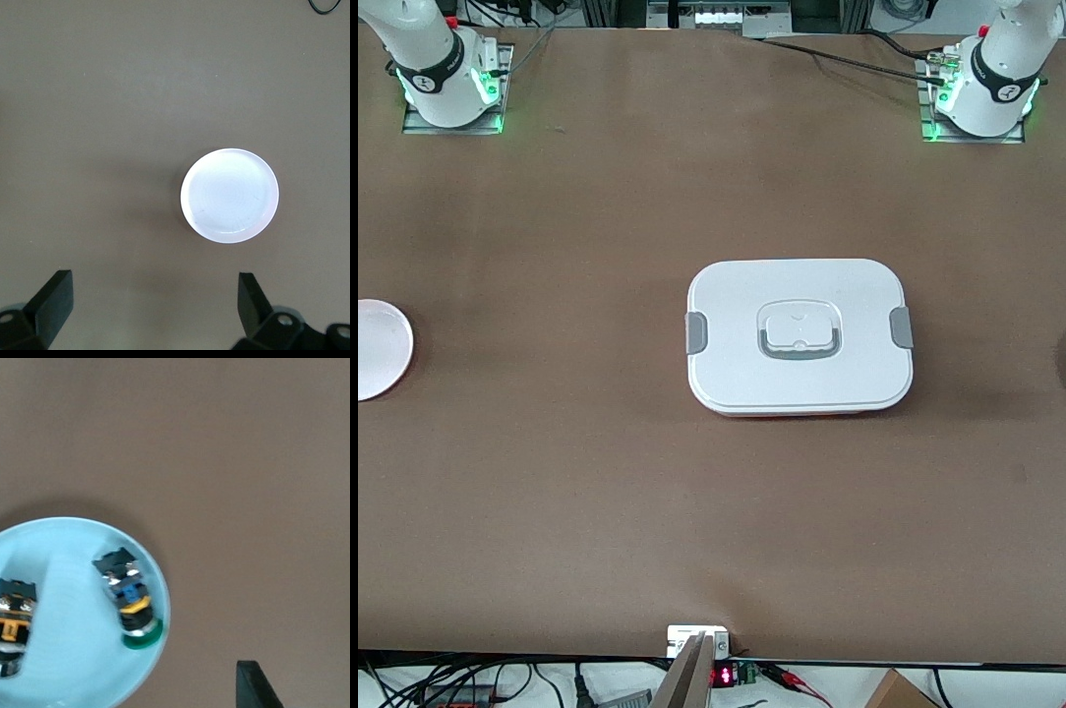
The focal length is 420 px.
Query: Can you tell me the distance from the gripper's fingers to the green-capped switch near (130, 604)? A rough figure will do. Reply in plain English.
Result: The Euclidean distance from the gripper fingertips to the green-capped switch near (130, 604) is 16 cm.
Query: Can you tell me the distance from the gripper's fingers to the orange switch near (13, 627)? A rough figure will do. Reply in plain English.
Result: The Euclidean distance from the gripper fingertips to the orange switch near (13, 627) is 16 cm.
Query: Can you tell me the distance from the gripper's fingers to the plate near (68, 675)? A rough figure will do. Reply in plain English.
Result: The Euclidean distance from the gripper fingertips to the plate near (68, 675) is 22 cm.
